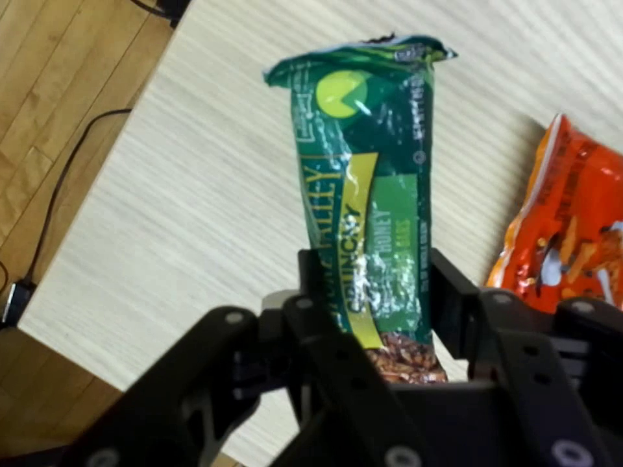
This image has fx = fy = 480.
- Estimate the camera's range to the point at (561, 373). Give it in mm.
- 96 mm
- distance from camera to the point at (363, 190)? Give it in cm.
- 14.2 cm
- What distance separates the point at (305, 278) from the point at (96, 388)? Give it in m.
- 1.203 m
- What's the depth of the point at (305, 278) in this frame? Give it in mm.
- 148 mm
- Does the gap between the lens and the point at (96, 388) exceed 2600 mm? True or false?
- False
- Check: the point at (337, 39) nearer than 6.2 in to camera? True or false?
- False
